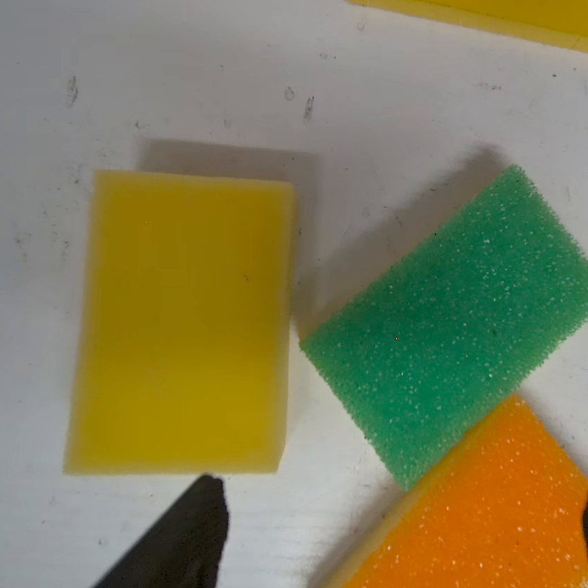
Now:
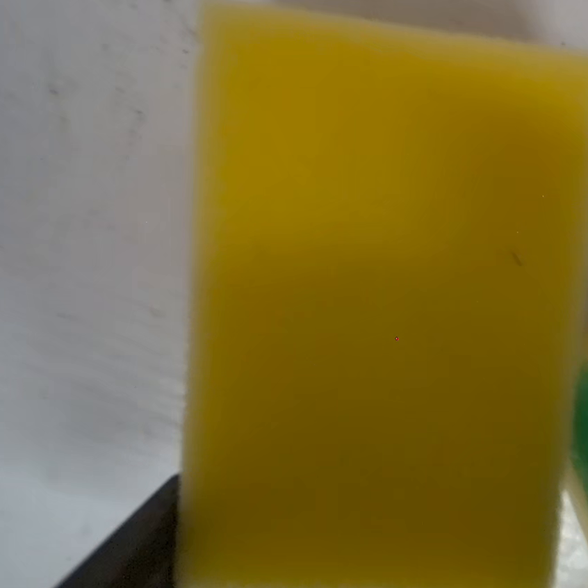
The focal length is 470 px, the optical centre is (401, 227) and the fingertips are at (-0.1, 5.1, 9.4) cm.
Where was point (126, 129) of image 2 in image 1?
[59, 253]
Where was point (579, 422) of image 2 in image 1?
[319, 353]
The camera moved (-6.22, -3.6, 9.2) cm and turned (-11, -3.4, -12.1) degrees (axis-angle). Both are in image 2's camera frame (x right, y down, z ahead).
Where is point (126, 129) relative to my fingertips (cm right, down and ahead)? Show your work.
In image 1: (59, 253)
Lens distortion: small, but non-square pixels can throw off triangulation
Depth by eye ≈ 10.2 cm
Right of the camera = (x - centre x) × depth / focal length = (126 - 401) × 10.2 / 470 = -6.0 cm
Down from the camera = (y - centre y) × depth / focal length = (129 - 227) × 10.2 / 470 = -2.1 cm
From the fingertips = (right, down, depth) - fingertips = (-6.0, -2.1, 10.2) - (-0.1, 5.1, 9.4) = (-5.9, -7.2, 0.8) cm
If I closed now, would that point be between the fingertips? no
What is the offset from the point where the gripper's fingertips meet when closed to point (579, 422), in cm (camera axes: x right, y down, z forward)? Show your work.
In image 1: (319, 353)
Lens distortion: small
Corrected for the turn = (319, 353) rotated by (11, 3.4, 12.1) degrees = (335, 244)
Shift in x = 335 - 579 = -244 px
Pixels from centre = 335 - 401 = -66 px
Depth = (focal length × move right - pixels from centre × move ahead) / shift = (470 × (-6.22) - (-66) × 9.2) / (-244) = (-2923.4 - (-607.2)) / (-244) = -2316.2 / (-244) = 9.5 cm
Right of the camera ≈ 3.6 cm
Down from the camera ≈ 3.7 cm
From the fingertips = (right, down, depth) - fingertips = (3.6, 3.7, 9.5) - (-0.1, 5.1, 9.4) = (3.7, -1.4, 0.1) cm
If I closed now, would that point be between the fingertips? maybe
